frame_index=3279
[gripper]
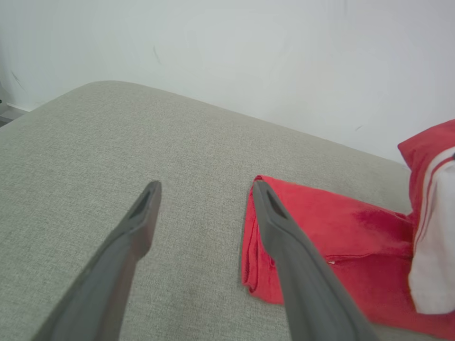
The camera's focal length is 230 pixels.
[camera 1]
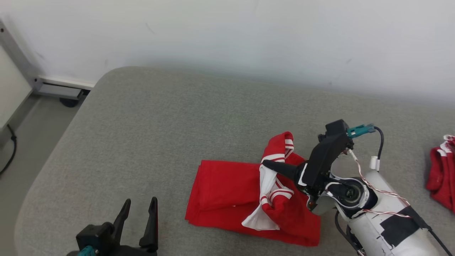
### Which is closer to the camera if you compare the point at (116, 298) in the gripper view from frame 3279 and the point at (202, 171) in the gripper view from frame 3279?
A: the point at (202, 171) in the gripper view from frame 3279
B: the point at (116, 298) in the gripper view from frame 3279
B: the point at (116, 298) in the gripper view from frame 3279

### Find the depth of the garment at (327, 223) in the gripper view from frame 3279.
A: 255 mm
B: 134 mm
A: 255 mm

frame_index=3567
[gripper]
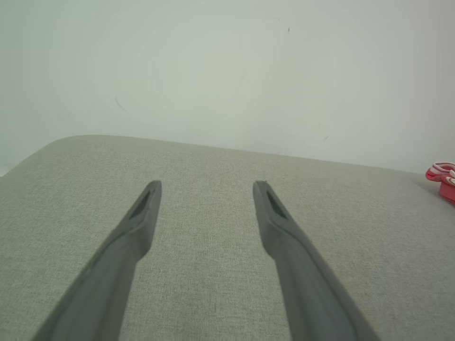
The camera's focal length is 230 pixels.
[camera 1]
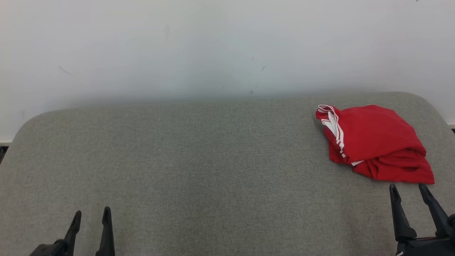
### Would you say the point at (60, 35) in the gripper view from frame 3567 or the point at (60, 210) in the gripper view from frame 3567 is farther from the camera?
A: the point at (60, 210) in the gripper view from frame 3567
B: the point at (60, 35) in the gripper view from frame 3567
B: the point at (60, 35) in the gripper view from frame 3567

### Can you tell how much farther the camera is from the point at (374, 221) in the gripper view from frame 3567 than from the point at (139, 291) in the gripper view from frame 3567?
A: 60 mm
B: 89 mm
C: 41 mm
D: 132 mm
D: 132 mm

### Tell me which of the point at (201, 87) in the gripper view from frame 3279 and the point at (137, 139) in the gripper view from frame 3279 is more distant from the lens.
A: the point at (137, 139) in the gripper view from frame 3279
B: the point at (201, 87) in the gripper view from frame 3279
B: the point at (201, 87) in the gripper view from frame 3279

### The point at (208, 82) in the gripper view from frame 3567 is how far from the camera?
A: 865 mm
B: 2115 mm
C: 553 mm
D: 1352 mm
C: 553 mm

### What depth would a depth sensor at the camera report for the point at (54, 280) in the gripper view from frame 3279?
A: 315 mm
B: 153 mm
B: 153 mm

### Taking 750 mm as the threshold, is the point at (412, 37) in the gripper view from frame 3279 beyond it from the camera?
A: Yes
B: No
B: No

